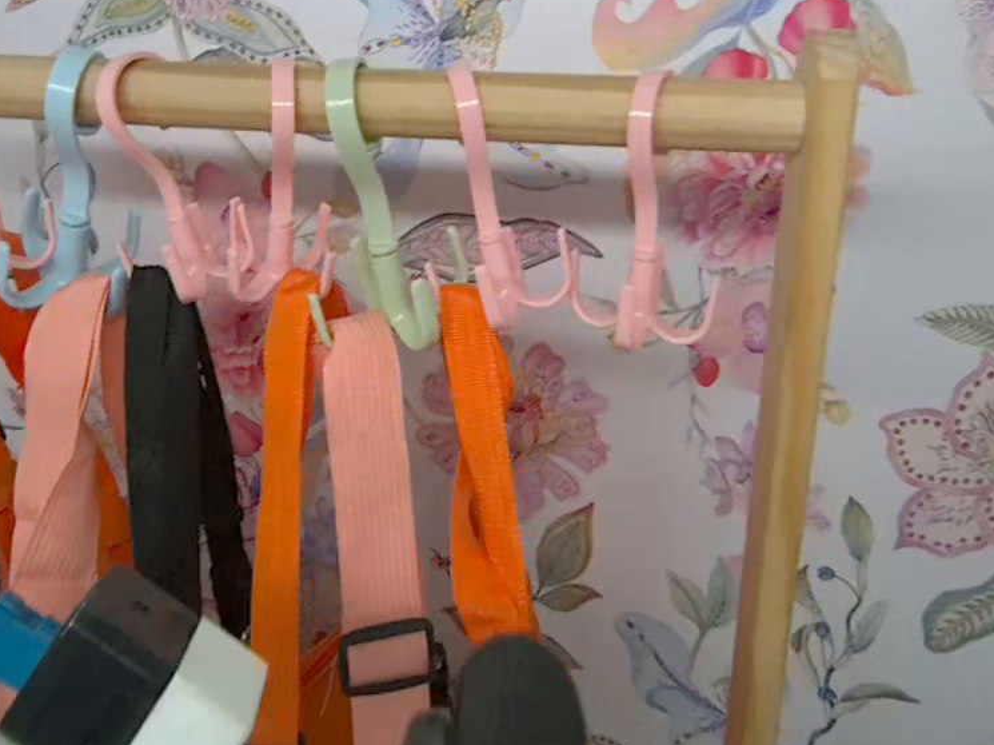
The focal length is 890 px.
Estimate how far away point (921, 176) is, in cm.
59.2
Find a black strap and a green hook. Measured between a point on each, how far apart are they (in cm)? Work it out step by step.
Black strap: pixel (179, 443), depth ~ 43.9 cm
Green hook: pixel (410, 305), depth ~ 42.8 cm
Gap in the image plane ~ 13.1 cm
Depth gap = 43.9 - 42.8 = 1.1 cm
Straight-line distance = sqrt(gap in the image plane**2 + depth gap**2) = sqrt(13.1**2 + 1.1**2) = 13.1 cm
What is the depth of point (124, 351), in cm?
44.0
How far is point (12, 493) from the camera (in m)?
0.49
